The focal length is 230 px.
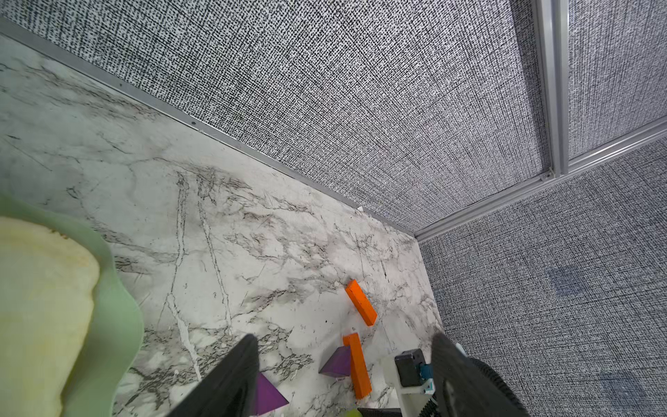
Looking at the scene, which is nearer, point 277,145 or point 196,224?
point 196,224

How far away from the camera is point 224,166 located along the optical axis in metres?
0.37

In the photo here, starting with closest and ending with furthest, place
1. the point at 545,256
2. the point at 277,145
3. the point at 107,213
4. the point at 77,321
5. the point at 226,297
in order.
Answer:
1. the point at 77,321
2. the point at 107,213
3. the point at 226,297
4. the point at 277,145
5. the point at 545,256

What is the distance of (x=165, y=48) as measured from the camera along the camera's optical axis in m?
0.31

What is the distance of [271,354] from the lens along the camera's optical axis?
30.8cm

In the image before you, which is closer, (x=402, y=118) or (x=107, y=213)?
(x=107, y=213)

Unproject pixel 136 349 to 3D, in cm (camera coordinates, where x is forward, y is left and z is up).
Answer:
(17.6, 15.4, -9.7)

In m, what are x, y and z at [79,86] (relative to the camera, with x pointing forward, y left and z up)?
(0.268, 0.298, 0.135)

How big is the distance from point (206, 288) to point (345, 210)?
35.9 cm

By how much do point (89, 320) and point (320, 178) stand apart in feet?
1.46

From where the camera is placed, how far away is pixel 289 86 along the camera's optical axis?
380 millimetres

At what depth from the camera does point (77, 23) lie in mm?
270

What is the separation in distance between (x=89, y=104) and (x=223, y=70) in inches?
6.24

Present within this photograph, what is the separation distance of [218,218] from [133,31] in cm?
23.6

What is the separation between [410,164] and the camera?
0.58 meters

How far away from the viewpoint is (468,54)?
0.39 m

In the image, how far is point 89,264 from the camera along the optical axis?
0.553ft
